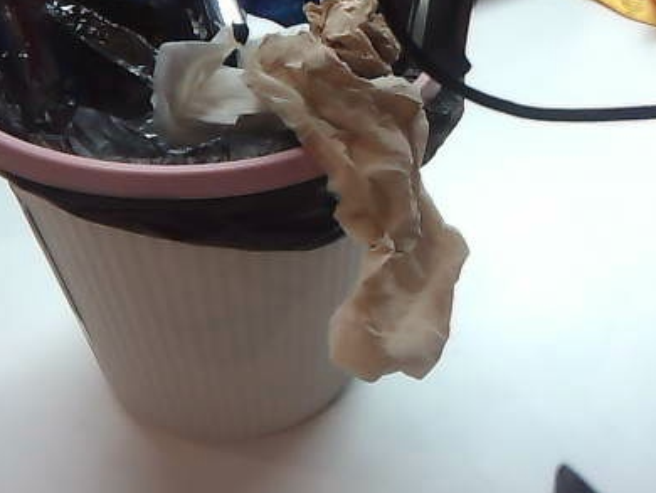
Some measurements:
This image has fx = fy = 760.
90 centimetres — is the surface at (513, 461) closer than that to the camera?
yes
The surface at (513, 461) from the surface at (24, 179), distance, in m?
0.347 metres
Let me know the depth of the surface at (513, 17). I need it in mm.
870 millimetres
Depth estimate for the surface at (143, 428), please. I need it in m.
0.512 metres
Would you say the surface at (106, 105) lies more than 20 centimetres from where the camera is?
yes
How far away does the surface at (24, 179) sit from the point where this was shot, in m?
0.306 metres
